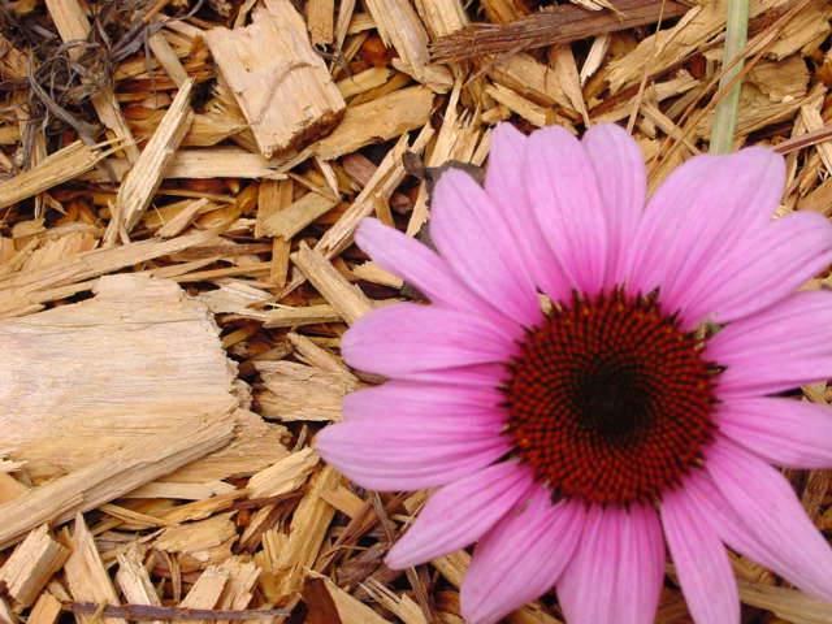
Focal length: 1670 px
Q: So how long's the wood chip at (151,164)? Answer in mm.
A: Maybe 38 mm.
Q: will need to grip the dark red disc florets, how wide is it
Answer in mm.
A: That'd be about 35 mm.
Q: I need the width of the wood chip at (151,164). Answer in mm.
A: About 6 mm, judging by the image.
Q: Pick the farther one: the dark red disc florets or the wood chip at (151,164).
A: The wood chip, it's more distant.
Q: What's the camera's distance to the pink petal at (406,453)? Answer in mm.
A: It's 265 mm away.
